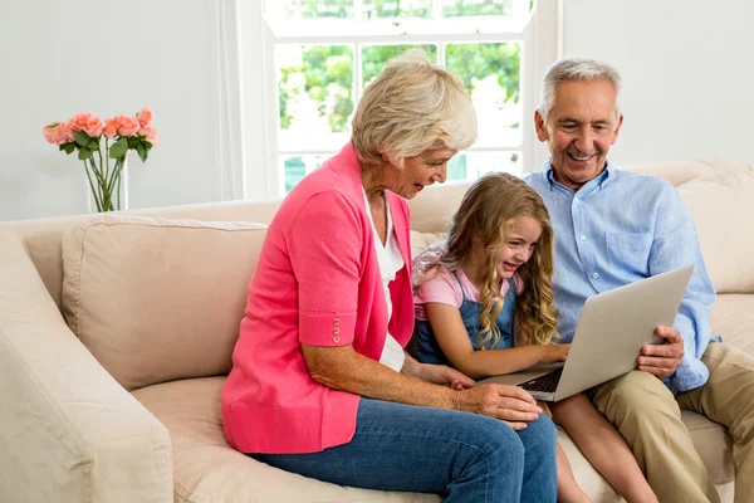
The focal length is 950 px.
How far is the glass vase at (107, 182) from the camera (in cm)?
299.6
